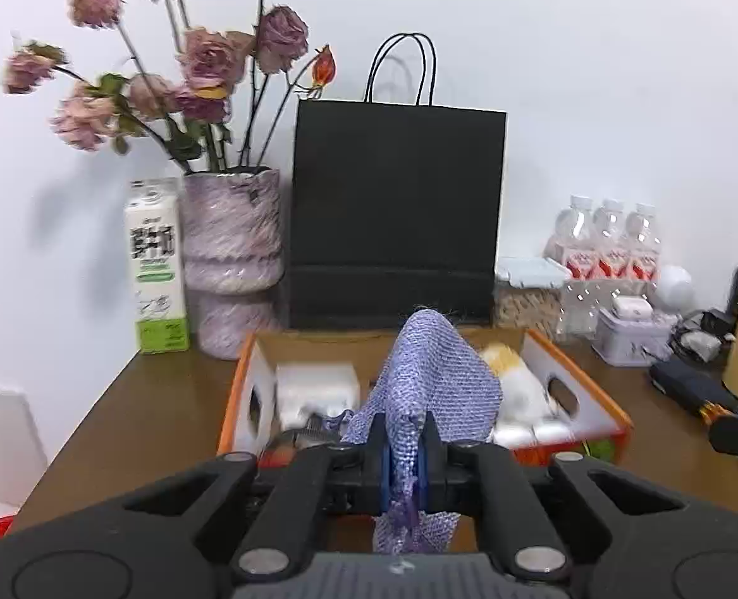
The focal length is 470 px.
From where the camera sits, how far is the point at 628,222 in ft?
2.155

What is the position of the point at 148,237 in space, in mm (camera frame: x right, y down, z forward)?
(-284, -79, 558)

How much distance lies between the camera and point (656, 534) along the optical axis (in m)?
0.056

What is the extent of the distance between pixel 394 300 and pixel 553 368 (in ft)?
0.688

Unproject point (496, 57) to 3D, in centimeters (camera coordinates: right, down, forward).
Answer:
(17.3, -34.4, 58.7)

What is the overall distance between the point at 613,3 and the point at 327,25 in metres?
0.440

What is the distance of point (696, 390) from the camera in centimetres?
47.2

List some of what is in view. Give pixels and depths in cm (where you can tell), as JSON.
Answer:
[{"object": "milk carton", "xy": [157, 263], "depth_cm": 57.0}, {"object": "brown table", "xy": [154, 409], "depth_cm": 47.2}, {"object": "black paper bag", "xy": [399, 213], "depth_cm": 55.0}, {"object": "purple cloth", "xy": [430, 383]}, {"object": "orange cardboard box", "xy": [590, 383], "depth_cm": 40.7}]

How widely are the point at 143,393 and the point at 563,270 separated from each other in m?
0.562

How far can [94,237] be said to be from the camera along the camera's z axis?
651mm

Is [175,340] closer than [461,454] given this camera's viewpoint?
No

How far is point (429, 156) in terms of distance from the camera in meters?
0.530

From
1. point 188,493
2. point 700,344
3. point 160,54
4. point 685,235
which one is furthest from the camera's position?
point 685,235

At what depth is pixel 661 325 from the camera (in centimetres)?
59.2

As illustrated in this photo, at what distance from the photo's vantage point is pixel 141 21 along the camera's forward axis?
546 millimetres

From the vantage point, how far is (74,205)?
0.634 m

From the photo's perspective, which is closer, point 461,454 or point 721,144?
point 461,454

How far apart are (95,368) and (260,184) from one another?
1.537 feet
